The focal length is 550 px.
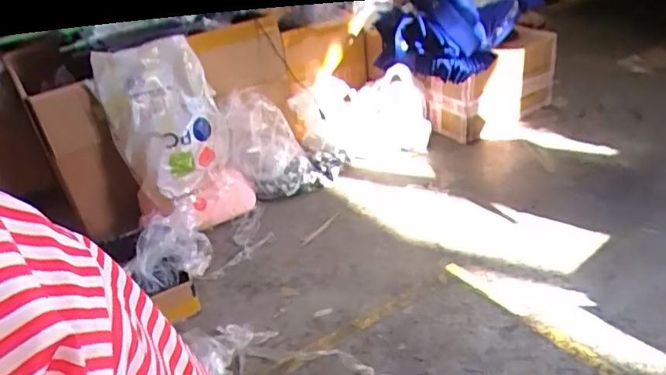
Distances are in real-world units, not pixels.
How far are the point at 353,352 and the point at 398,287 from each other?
22.7cm

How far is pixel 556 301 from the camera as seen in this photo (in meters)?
1.313

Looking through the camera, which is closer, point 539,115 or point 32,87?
point 32,87

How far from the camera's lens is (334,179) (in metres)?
1.865

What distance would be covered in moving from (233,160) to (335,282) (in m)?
0.590

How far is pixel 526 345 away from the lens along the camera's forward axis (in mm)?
1248

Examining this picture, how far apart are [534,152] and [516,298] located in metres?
0.560

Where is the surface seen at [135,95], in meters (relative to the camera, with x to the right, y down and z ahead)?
(-0.578, -0.269, 1.616)

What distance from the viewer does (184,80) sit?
164.5 centimetres

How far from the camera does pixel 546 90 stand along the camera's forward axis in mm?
2114

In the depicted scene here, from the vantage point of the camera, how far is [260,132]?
5.698 feet

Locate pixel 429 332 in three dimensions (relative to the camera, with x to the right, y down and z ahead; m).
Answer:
(0.228, 0.344, 1.303)

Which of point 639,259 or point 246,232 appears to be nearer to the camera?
point 639,259

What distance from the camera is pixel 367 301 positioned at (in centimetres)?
142.5

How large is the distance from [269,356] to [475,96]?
42.11 inches

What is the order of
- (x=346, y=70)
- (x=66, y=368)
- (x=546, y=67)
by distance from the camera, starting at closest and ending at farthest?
(x=66, y=368), (x=346, y=70), (x=546, y=67)

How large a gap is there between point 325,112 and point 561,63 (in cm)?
97.4

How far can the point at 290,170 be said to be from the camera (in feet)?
5.830

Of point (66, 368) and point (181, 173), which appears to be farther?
point (181, 173)

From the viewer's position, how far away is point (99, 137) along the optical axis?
1636 millimetres

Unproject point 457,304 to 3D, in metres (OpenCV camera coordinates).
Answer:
(0.306, 0.287, 1.356)

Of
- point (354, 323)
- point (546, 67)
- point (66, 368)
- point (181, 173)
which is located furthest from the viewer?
point (546, 67)

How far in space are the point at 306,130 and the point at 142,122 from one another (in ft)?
1.735
